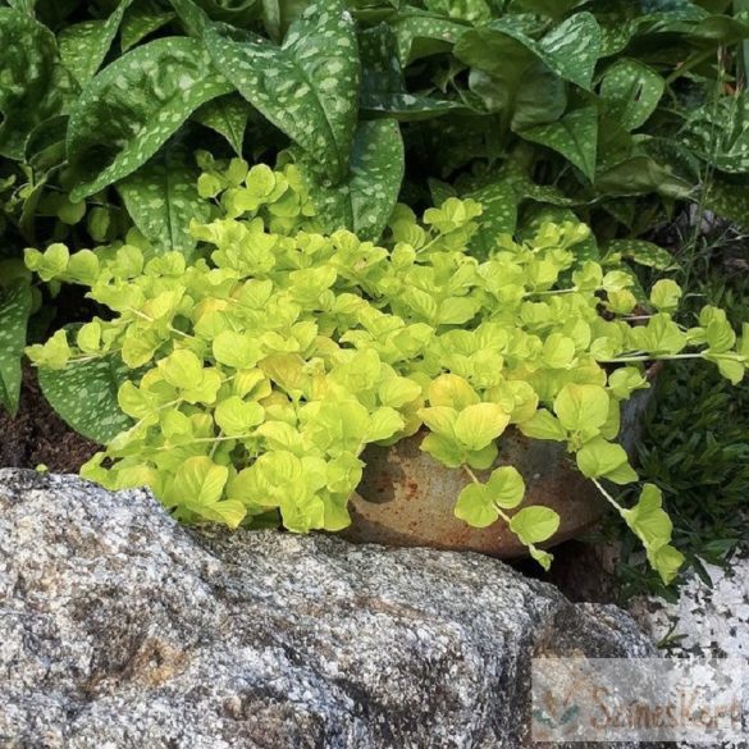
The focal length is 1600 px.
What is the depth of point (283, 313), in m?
0.803
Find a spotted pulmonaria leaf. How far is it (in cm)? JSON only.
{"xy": [137, 109], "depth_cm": 99.2}
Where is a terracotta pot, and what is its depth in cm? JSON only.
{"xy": [434, 489], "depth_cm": 79.1}
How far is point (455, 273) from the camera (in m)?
0.874
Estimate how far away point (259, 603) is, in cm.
68.5
